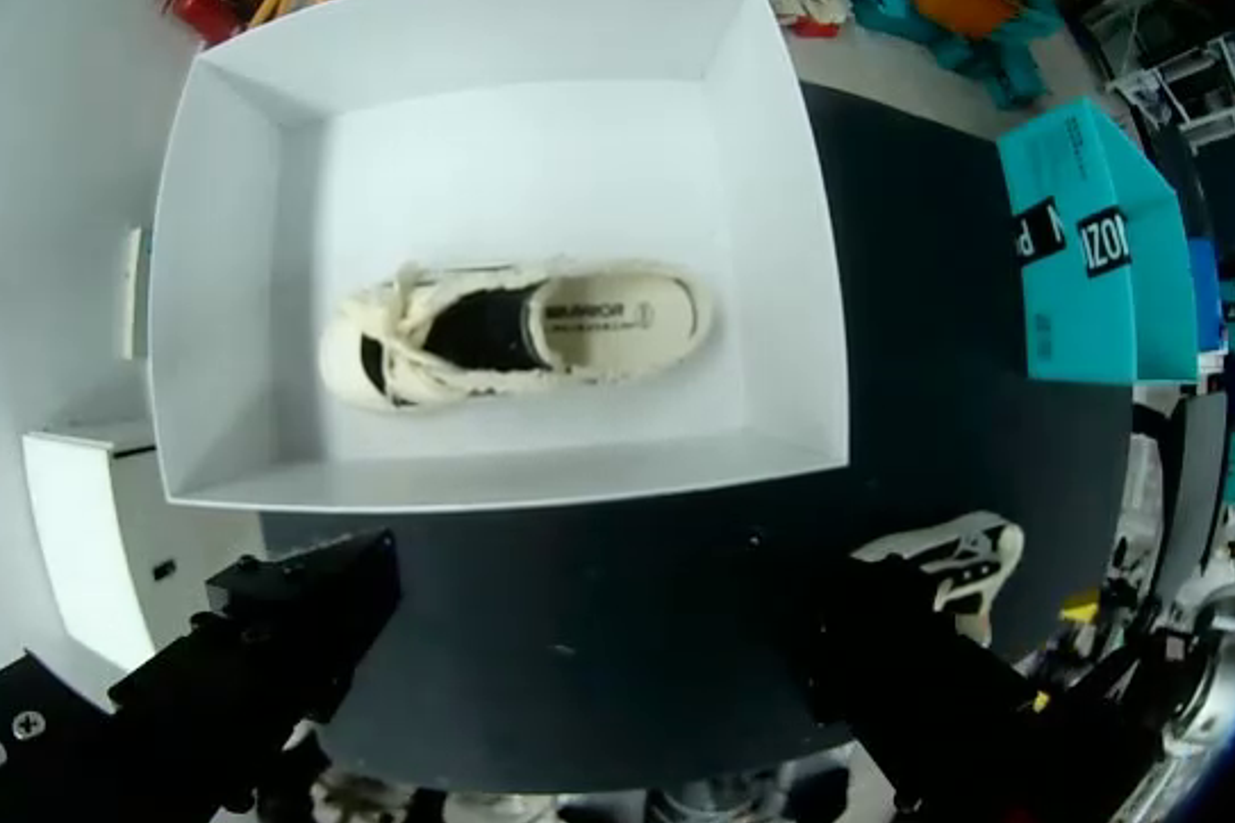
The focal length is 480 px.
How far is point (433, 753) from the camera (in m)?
0.346
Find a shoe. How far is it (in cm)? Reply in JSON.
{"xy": [430, 337], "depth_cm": 28.6}
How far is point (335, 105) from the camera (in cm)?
32.2
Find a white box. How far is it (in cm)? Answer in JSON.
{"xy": [583, 110], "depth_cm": 33.9}
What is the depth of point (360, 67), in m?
0.277
